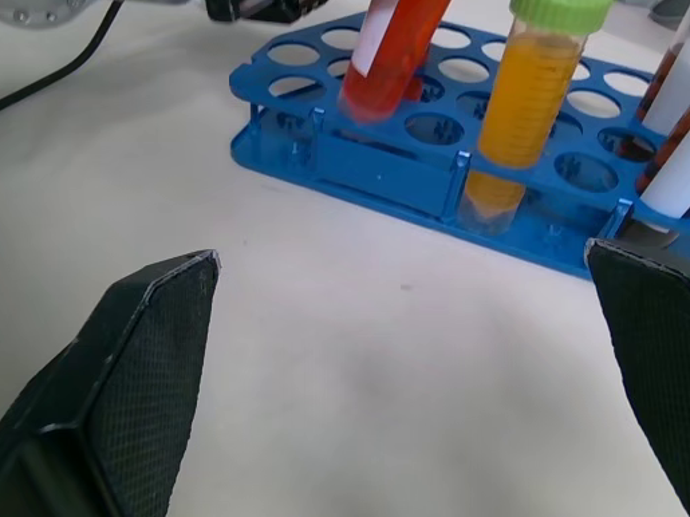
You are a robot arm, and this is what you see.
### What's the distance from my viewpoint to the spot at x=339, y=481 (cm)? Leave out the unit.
16.8

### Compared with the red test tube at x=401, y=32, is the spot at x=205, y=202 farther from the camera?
Yes.

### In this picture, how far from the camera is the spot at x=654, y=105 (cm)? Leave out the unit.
24.6

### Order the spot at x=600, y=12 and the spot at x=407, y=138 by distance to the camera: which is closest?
spot at x=600, y=12

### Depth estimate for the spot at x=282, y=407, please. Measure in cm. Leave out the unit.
18.2

